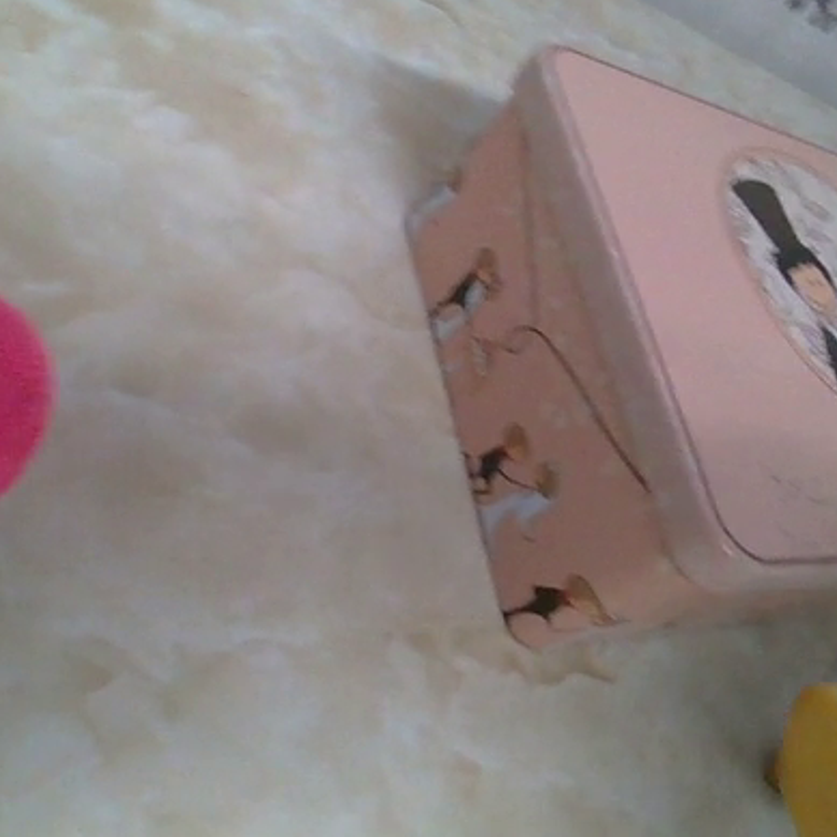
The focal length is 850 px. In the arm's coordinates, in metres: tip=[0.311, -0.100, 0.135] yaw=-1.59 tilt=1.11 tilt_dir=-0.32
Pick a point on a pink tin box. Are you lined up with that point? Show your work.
Pink tin box: at (741, 386)
Going straight down, the gripper lands at: (75, 831)
Offset right in the image ≈ 0.138 m
Offset up in the image ≈ 0.112 m
Image right, in the arm's axes = (cos(yaw), sin(yaw)) = (cos(-1.59), sin(-1.59)) = (-0.019, -1.000)
Image up, in the arm's axes = (-sin(yaw), cos(yaw)) = (1.000, -0.019)
Move = offset right · image right + offset up · image up = 0.138 · (-0.019, -1.000) + 0.112 · (1.000, -0.019) = (0.109, -0.140) m
Goal = tip + move = (0.311, -0.100) + (0.109, -0.140) = (0.420, -0.240) m
Distance to move = √(0.109² + (-0.140)²) = 0.177 m
Lined up (within 0.02 m)? 0.177 ≥ 0.02, so no
